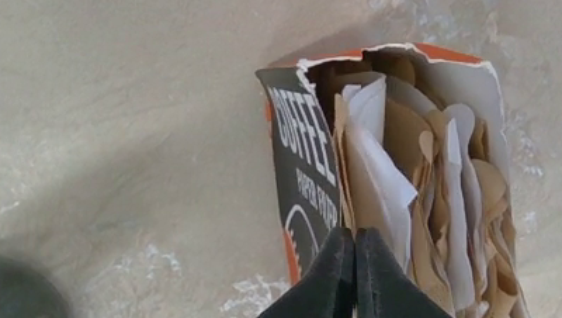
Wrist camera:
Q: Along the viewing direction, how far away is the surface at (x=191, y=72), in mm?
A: The estimated depth of the surface at (x=191, y=72) from the camera is 297 mm.
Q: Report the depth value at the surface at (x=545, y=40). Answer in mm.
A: The depth of the surface at (x=545, y=40) is 294 mm.
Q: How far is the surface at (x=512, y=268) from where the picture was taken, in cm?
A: Seen from the camera, the surface at (x=512, y=268) lies at a depth of 16.6 cm.
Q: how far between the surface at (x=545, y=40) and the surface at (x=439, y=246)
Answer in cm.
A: The actual distance between the surface at (x=545, y=40) and the surface at (x=439, y=246) is close to 18.1 cm.
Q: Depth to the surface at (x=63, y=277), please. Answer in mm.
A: The distance from the camera to the surface at (x=63, y=277) is 313 mm.
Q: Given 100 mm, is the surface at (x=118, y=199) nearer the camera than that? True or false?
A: False
